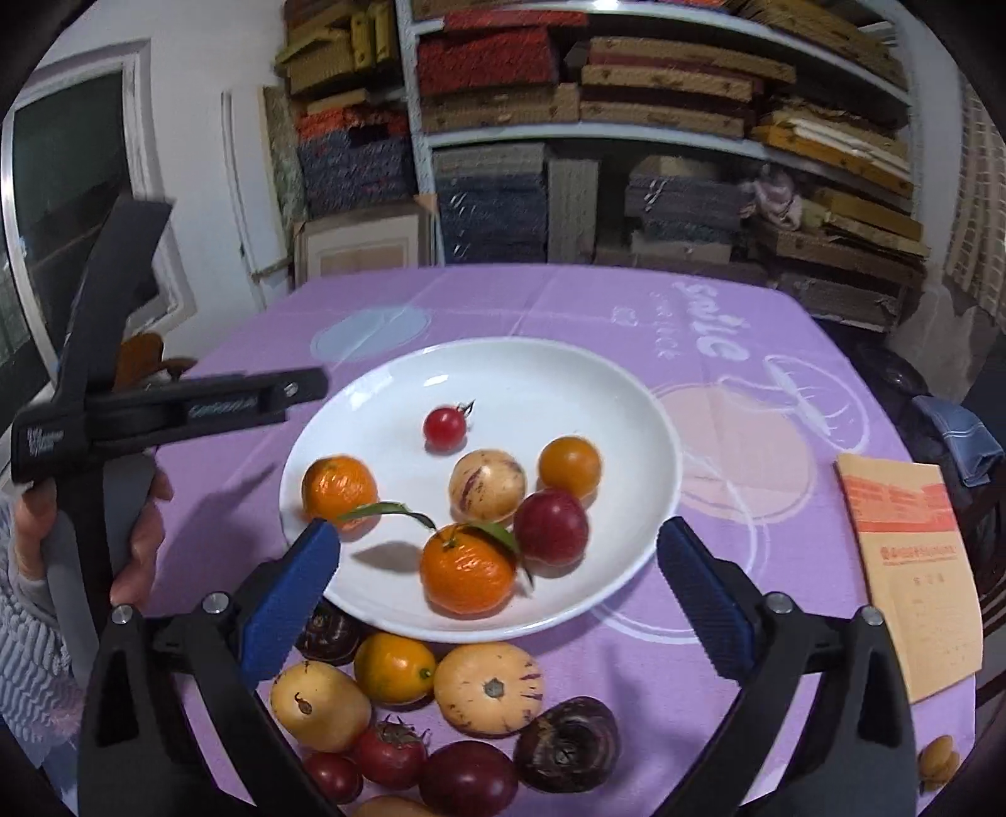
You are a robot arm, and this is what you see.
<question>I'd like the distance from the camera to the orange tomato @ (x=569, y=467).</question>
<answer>21.1 centimetres</answer>
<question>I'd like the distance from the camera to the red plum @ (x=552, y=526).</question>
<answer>17.7 centimetres</answer>
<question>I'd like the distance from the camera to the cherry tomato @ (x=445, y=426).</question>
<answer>26.5 centimetres</answer>
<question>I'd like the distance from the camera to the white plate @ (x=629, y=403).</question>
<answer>26.7 centimetres</answer>
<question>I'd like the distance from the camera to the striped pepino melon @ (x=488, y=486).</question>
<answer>20.5 centimetres</answer>
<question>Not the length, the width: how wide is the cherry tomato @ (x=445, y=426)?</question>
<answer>3.2 centimetres</answer>
